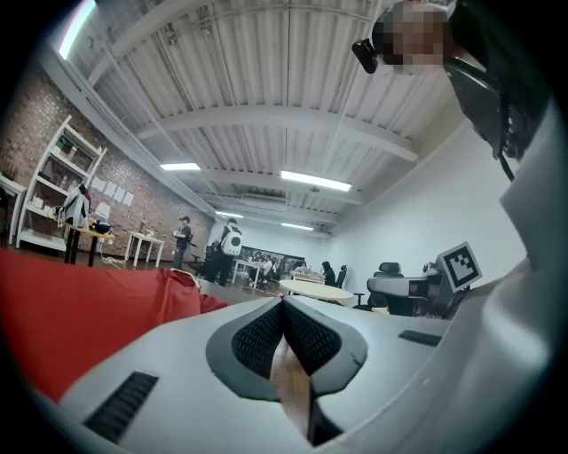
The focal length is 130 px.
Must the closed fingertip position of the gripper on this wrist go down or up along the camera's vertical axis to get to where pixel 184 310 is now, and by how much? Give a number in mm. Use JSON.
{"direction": "down", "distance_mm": 236}

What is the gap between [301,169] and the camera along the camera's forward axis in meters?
2.787

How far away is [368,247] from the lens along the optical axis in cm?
258.0

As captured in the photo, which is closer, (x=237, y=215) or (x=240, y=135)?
(x=240, y=135)

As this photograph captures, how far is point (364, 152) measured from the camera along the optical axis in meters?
1.951

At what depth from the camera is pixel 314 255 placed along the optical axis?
523.0 centimetres

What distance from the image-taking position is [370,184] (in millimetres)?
2691

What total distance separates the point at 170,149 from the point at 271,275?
4741 mm

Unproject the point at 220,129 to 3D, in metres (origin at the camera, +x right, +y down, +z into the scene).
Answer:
(-1.157, -1.767, 1.990)

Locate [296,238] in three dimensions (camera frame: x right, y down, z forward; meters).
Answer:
(0.512, 0.463, 5.362)

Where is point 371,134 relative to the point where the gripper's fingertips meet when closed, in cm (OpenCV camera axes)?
(113.0, -126.3, 124.9)

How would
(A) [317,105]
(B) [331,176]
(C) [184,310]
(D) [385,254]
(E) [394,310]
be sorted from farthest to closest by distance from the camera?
(B) [331,176], (D) [385,254], (A) [317,105], (C) [184,310], (E) [394,310]

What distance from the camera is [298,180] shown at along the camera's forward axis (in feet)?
7.129

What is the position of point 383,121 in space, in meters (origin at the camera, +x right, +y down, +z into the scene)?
(1.378, -1.466, 1.301)

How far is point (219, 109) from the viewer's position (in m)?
1.530

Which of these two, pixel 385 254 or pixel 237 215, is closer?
pixel 385 254

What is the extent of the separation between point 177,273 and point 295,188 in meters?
2.902

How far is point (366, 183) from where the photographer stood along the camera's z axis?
2.716 metres

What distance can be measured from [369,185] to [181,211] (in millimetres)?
5871

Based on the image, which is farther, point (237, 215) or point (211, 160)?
point (237, 215)

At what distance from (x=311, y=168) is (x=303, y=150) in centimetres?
50.5

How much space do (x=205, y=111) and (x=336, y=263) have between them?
4.963 m

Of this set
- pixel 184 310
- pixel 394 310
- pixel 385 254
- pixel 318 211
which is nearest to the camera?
pixel 394 310

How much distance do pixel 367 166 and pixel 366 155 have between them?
282mm

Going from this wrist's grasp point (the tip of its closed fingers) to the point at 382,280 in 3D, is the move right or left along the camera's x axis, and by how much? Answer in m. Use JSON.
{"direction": "right", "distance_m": 0.162}

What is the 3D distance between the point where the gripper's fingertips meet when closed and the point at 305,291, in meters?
1.444

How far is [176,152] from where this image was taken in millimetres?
2487
